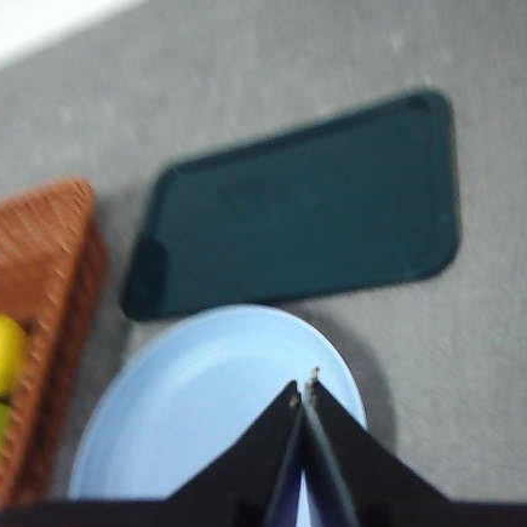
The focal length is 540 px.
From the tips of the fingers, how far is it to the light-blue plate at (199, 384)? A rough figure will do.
Approx. 26 cm.
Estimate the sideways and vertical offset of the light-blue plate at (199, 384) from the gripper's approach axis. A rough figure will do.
Left 7 cm; down 12 cm.
